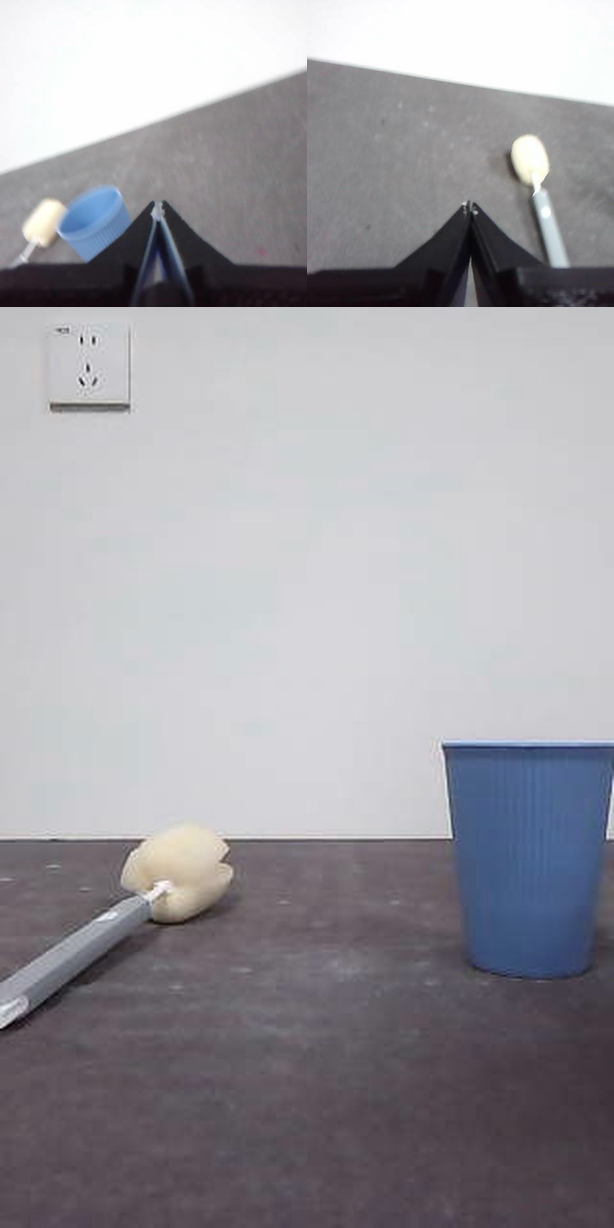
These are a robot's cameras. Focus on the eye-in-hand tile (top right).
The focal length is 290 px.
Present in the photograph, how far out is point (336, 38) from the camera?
0.667 metres

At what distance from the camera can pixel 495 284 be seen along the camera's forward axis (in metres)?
0.073

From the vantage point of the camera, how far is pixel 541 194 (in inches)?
15.66

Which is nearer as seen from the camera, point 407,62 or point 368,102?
point 368,102

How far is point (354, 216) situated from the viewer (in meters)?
0.326

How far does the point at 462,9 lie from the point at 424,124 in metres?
0.317

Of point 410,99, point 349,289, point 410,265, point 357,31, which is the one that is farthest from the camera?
point 357,31

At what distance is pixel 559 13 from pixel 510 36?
0.424ft

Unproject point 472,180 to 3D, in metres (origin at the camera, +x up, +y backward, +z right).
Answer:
(-0.040, -0.428, 0.018)

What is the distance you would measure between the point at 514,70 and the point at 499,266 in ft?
2.465

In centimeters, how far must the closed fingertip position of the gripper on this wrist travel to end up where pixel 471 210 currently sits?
0.6

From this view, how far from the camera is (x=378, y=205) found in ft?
1.137

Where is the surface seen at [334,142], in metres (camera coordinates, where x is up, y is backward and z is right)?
(0.016, -0.436, -0.186)

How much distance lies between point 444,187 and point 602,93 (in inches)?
26.50

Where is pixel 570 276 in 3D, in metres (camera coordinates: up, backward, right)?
(-0.023, -0.055, 0.021)

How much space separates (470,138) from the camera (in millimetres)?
535

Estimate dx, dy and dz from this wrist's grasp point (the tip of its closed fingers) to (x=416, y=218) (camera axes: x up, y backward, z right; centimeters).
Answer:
(-4.7, -21.8, -5.7)

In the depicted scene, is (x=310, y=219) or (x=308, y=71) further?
(x=308, y=71)

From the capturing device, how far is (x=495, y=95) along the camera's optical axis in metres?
0.760

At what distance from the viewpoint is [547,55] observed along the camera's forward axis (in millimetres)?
763

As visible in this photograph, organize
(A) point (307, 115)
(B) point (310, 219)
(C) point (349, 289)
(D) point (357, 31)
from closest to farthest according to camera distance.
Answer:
1. (C) point (349, 289)
2. (B) point (310, 219)
3. (A) point (307, 115)
4. (D) point (357, 31)

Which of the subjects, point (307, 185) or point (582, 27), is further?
point (582, 27)

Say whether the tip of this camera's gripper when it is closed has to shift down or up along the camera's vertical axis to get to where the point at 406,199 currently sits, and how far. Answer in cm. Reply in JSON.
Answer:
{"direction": "down", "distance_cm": 2.7}

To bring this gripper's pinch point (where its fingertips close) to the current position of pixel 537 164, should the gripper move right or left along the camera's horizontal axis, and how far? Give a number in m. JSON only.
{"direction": "right", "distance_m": 0.110}

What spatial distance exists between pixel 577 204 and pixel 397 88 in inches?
17.76

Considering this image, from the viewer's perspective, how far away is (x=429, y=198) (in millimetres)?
375

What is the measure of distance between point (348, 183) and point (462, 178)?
15.5 cm
